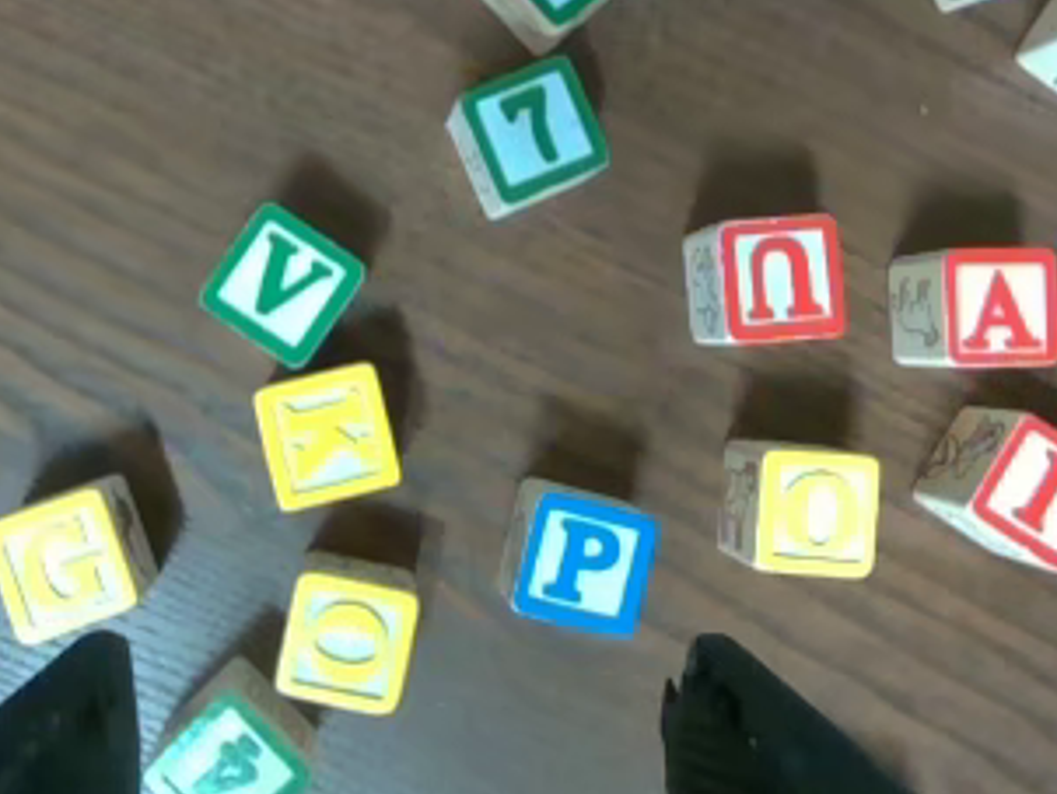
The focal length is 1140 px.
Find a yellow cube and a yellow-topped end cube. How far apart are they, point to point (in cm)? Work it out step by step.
Yellow cube: at (323, 414), depth: about 27.2 cm
Yellow-topped end cube: at (355, 610), depth: about 27.1 cm
Offset across the image: about 4.7 cm
Depth offset = 27.2 - 27.1 = 0.1 cm
Distance = sqrt(offset across the image^2 + depth offset^2) = sqrt(4.7^2 + 0.1^2) = 4.7 cm
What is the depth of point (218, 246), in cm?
30.3
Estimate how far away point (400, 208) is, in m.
0.306
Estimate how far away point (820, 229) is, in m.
0.280
